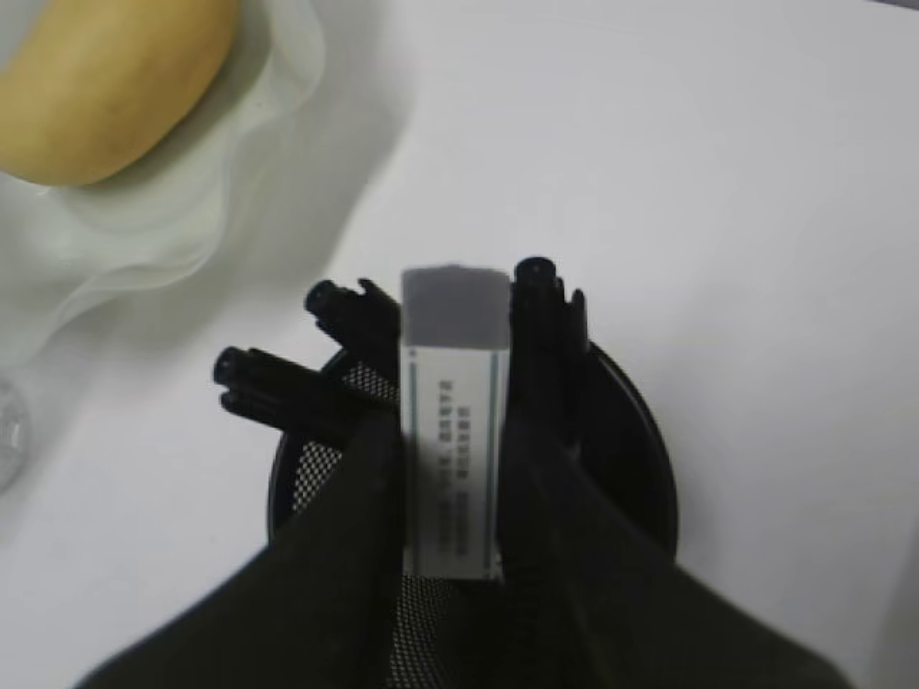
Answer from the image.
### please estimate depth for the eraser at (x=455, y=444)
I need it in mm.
106 mm, roughly.

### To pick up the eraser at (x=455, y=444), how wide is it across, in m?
I'd estimate 0.015 m.

